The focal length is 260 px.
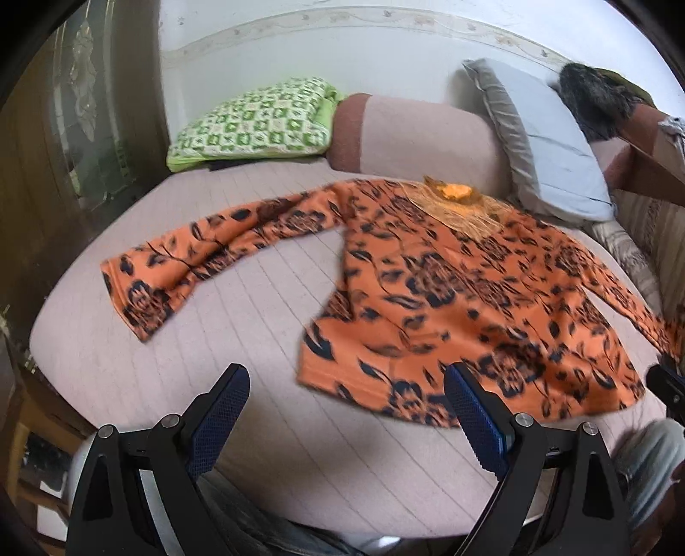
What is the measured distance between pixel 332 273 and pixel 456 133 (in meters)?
0.53

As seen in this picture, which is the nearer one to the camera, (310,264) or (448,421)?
(448,421)

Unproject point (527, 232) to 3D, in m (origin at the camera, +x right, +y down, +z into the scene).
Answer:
(0.338, -0.094, 0.399)

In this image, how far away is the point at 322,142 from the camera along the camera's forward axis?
0.66 m

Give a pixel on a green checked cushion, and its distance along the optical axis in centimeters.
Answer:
[257, 124], 63.7 centimeters

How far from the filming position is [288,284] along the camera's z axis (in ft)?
1.10

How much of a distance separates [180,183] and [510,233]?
0.84 metres

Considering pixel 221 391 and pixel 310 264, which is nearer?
pixel 221 391

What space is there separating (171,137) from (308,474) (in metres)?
1.39

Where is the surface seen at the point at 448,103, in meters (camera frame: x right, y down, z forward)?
(0.365, -0.632, 0.724)

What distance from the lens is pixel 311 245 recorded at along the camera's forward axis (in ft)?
1.28

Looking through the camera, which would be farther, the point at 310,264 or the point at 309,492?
the point at 310,264

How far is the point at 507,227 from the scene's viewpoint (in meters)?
0.43

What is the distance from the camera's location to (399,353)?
0.23 metres

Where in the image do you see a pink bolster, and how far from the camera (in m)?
(407, 133), 0.597 m

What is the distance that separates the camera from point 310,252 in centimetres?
37.9

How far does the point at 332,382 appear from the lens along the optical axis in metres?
0.21

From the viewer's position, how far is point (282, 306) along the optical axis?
1.016ft

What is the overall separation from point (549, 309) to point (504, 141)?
1.502ft
